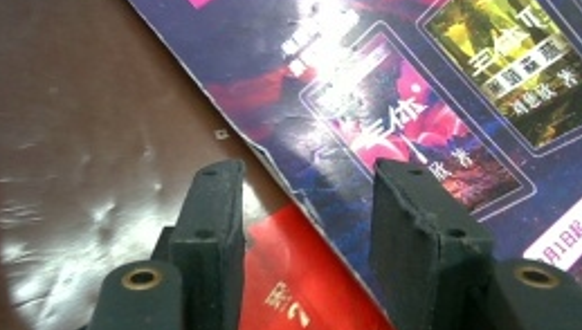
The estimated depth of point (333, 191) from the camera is 125 mm.
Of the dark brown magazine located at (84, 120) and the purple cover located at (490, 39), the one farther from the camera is the purple cover.
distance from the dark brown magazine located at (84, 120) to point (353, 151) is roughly 77 mm
